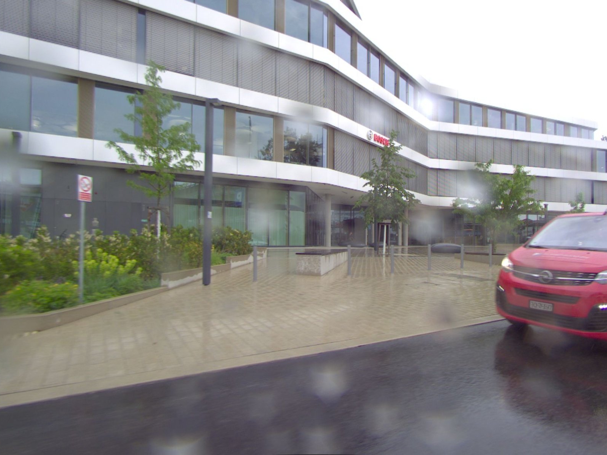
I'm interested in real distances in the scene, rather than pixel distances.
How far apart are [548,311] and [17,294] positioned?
7.98 meters

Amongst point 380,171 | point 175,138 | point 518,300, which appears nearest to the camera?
point 518,300

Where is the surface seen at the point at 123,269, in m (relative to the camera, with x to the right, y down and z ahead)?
(-4.37, 0.98, 9.26)

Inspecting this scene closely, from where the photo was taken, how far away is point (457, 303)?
7198mm

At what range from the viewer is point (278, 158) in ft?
84.4

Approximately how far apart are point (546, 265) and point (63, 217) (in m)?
22.7

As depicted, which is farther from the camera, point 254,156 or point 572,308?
point 254,156

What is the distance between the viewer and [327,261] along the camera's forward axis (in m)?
12.7

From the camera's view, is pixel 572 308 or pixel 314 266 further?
pixel 314 266

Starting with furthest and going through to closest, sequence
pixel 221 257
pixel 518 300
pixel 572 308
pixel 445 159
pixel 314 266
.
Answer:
pixel 445 159 → pixel 221 257 → pixel 314 266 → pixel 518 300 → pixel 572 308

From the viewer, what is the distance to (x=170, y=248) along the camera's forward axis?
413 inches

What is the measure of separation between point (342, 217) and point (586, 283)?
131 ft

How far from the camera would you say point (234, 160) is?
23762 mm

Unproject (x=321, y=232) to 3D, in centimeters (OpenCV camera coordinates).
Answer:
(180, 51, 3779)

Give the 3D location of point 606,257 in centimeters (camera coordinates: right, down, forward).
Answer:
(406, 39, 484)

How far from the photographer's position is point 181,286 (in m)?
9.33

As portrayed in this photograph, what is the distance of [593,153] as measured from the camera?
49942mm

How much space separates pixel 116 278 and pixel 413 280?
7.42 meters

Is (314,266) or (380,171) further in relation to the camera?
(380,171)

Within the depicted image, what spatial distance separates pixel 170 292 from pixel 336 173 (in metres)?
20.7

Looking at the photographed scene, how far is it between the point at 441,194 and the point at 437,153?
4.64 m

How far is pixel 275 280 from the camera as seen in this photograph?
32.0 ft

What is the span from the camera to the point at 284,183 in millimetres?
27586
